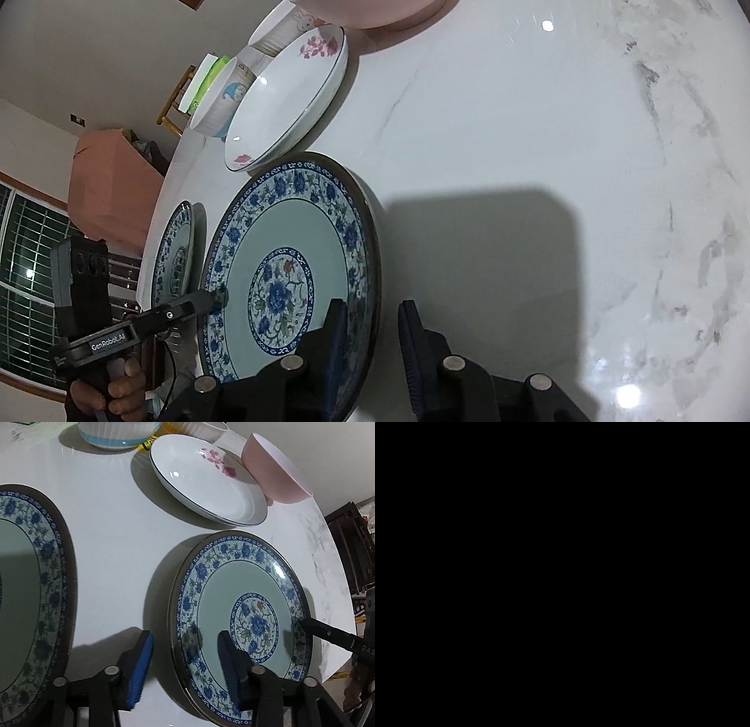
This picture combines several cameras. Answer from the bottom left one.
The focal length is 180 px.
(1) Which is more close to camera, the spot at (218, 462) or the pink bowl at (276, 470)?
Solution: The pink bowl at (276, 470)
(2) Is the spot at (100, 581) more distant from the camera than 60 millimetres?
Solution: Yes
(3) what's the real distance the spot at (202, 687) to the spot at (145, 523)
Roughly is fine. Say it as you would aloud.
Solution: One hundred forty-five millimetres
(4) For this image, determine the depth of the spot at (134, 643). Roughly is fine. Say it as you would aloud.
Solution: One hundred nineteen millimetres
(5) Check whether the distance from the camera to the spot at (54, 624) is below 41 millimetres.
Solution: No
(6) How far into the scene is the spot at (202, 687), counting from the camera? Roughly is fine. Say it as you would aloud.
Solution: One hundred twelve millimetres
(7) Find the distance between the spot at (177, 444) and the camera. Roughly is fine. Say it as you would aloud.
Solution: Two hundred nine millimetres
(8) How far is the spot at (145, 523) from where the picture was taken? Roughly is fine. Say it as you would aloud.
Solution: One hundred sixty millimetres
